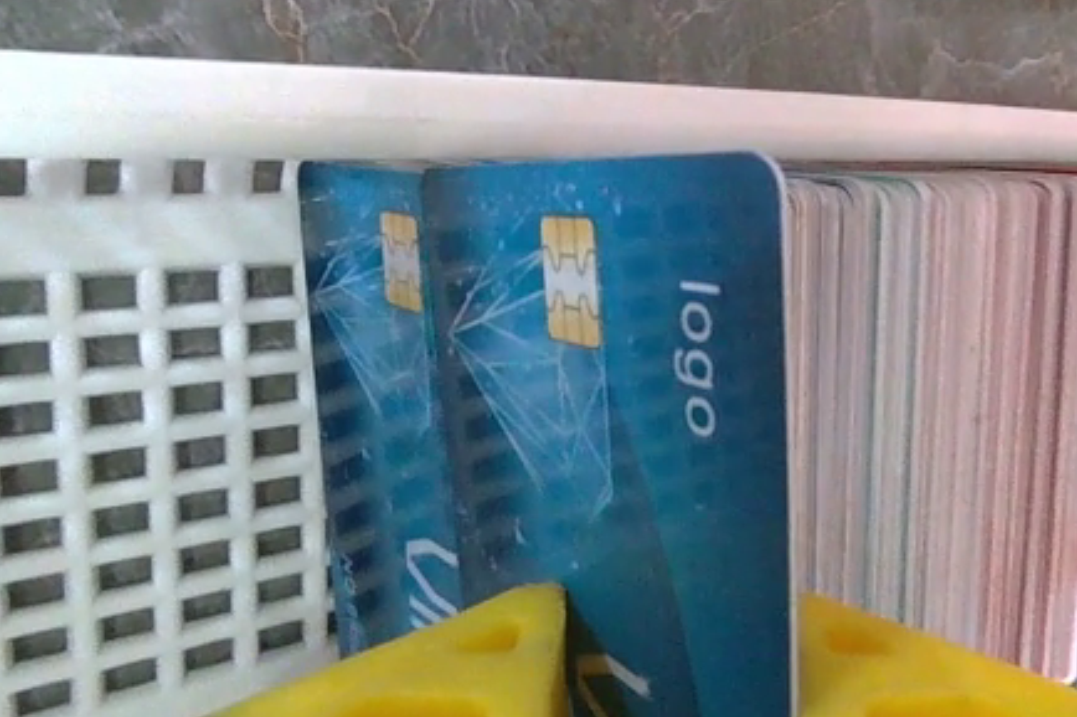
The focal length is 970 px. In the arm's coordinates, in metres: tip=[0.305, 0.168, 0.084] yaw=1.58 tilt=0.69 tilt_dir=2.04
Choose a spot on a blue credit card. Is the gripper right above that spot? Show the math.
Blue credit card: at (604, 291)
Where the gripper would land: (418, 445)
Offset right in the image: about -0.010 m, after correcting for the viewing angle (in raw pixels, the point is right of the landing spot)
Offset up in the image: about 0.035 m
Image right, in the arm's axes = (cos(yaw), sin(yaw)) = (cos(1.58), sin(1.58)) = (-0.009, 1.000)
Image up, in the arm's axes = (-sin(yaw), cos(yaw)) = (-1.000, -0.009)
Move = offset right * image right + offset up * image up = -0.010 * (-0.009, 1.000) + 0.035 * (-1.000, -0.009) = (-0.035, -0.010) m
New position = tip + move = (0.305, 0.168) + (-0.035, -0.010) = (0.270, 0.158) m
Distance to move = sqrt((-0.035)^2 + (-0.010)^2) = 0.036 m
Lined up (within 0.02 m)? 0.036 >= 0.02, so no
